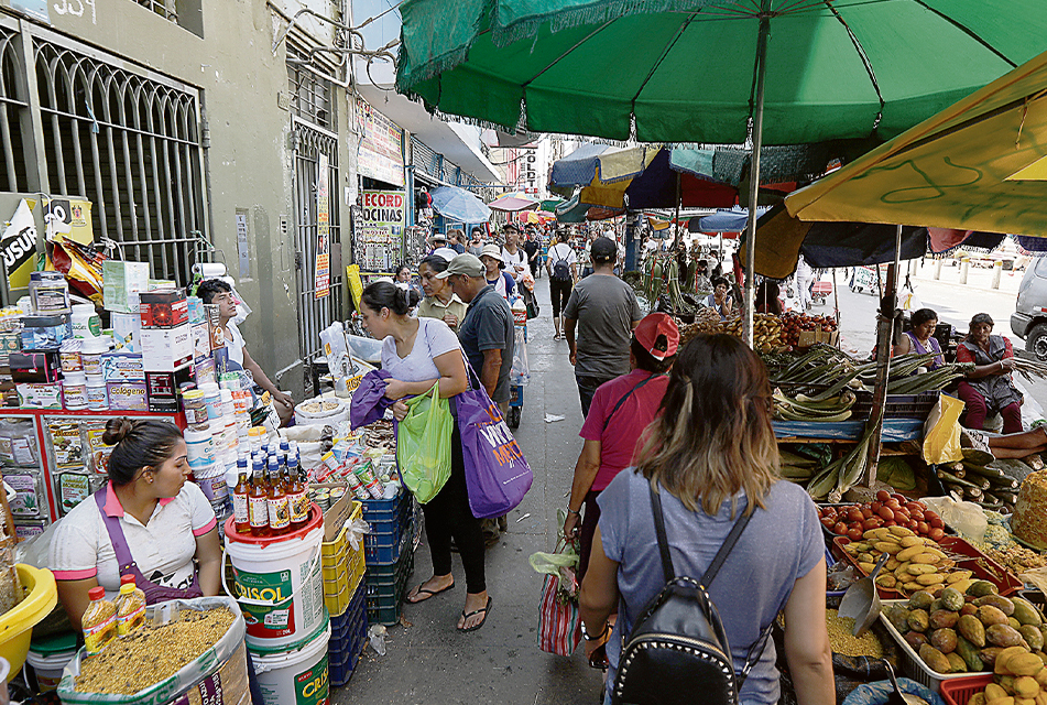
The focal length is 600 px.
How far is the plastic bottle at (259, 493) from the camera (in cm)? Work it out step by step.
Edges: (256, 461), (259, 536)
Actual span ~ 32.6 cm
Apparent span = sqrt((259 - 256)**2 + (536 - 461)**2) = 75 px
Depth = focal length * actual span / apparent span = 600 * 32.6 / 75 = 260.8 cm
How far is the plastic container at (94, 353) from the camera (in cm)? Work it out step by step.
Edges: (100, 335), (99, 374)
Actual span ~ 19.9 cm
Apparent span = sqrt((100 - 99)**2 + (374 - 335)**2) = 39 px
Depth = focal length * actual span / apparent span = 600 * 19.9 / 39 = 306.2 cm
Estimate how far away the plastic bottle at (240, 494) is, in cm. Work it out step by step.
Edges: (239, 455), (242, 533)
Actual span ~ 34.4 cm
Apparent span = sqrt((242 - 239)**2 + (533 - 455)**2) = 78 px
Depth = focal length * actual span / apparent span = 600 * 34.4 / 78 = 264.6 cm
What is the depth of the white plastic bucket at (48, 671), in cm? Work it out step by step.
Edges: (26, 656), (74, 656)
Actual span ~ 19.1 cm
Apparent span = 74 - 26 = 48 px
Depth = focal length * actual span / apparent span = 600 * 19.1 / 48 = 238.8 cm
